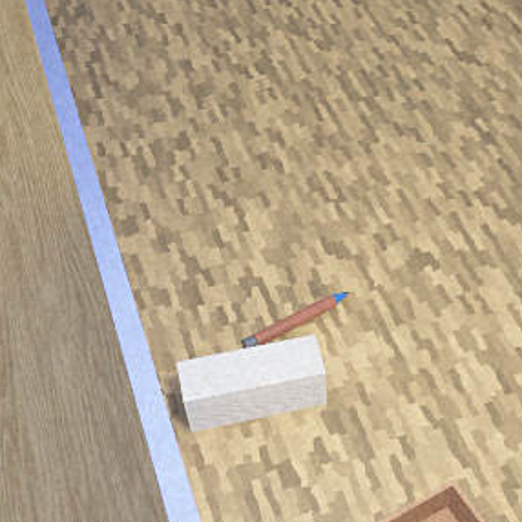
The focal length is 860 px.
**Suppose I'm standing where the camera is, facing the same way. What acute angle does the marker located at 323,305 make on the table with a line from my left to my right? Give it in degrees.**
31

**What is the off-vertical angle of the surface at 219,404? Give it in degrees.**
1

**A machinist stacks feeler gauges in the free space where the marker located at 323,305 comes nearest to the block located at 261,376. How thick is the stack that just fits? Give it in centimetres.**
3.1

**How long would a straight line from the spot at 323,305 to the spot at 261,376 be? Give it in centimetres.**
14.3

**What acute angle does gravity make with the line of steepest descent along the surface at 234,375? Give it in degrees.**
90

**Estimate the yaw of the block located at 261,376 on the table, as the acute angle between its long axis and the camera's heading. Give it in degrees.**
83

